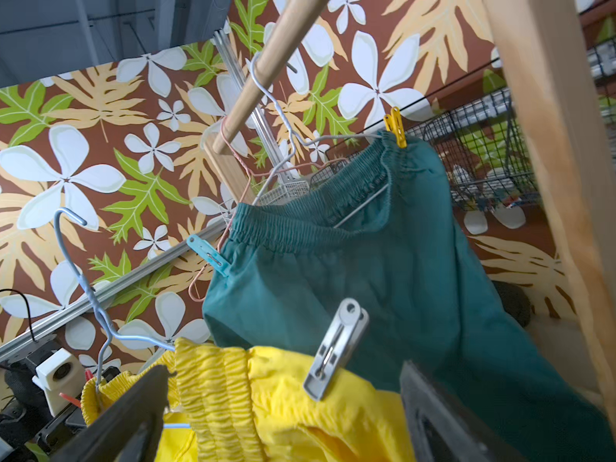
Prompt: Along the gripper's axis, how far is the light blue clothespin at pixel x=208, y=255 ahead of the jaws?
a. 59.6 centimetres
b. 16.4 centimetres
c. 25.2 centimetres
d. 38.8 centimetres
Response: b

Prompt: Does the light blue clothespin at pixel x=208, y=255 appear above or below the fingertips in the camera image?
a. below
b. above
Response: b

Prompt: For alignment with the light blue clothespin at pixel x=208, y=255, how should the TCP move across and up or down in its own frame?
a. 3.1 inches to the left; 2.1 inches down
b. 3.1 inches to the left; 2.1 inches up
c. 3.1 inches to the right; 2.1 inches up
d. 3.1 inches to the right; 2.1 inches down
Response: a

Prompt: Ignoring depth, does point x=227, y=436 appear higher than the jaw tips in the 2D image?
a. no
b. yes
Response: a

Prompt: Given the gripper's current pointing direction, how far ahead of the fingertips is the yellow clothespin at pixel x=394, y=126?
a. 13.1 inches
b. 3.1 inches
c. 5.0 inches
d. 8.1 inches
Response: a

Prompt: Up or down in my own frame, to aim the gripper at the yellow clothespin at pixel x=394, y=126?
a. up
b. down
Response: a

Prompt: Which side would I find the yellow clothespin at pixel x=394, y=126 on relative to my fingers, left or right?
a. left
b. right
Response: b

